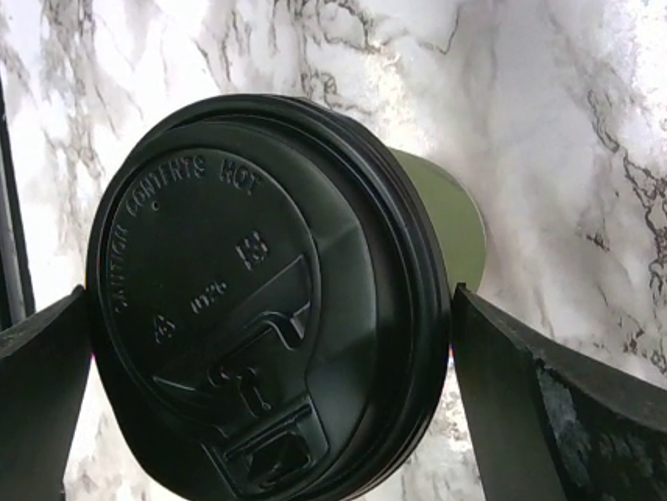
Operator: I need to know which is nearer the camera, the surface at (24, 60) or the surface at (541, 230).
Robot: the surface at (541, 230)
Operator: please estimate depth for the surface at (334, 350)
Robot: 113 mm
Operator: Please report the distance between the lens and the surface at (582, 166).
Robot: 204 mm
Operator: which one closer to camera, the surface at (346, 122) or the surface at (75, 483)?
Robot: the surface at (346, 122)
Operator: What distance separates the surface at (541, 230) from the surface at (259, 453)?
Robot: 133 mm
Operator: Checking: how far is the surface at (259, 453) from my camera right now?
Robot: 120 mm
